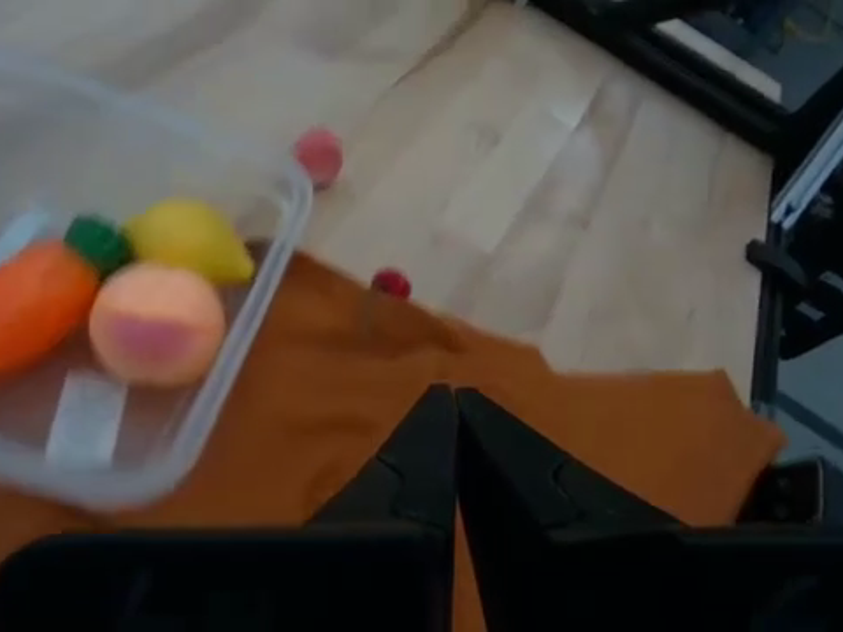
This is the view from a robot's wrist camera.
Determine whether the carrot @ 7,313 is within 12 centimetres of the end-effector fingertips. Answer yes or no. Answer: No
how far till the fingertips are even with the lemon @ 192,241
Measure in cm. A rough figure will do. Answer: 16 centimetres ahead.
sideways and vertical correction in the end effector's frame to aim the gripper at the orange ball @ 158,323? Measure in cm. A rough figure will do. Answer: It's 11 centimetres left and 2 centimetres down.
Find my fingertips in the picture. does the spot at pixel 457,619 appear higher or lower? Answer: In the picture, the spot at pixel 457,619 appears lower than the fingertips.
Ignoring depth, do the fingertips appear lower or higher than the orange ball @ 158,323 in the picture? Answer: In the picture, the fingertips appear lower than the orange ball @ 158,323.
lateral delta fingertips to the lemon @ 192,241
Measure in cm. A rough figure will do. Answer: Maybe 11 centimetres left.
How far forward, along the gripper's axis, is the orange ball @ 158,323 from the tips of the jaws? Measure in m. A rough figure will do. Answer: 0.11 metres.
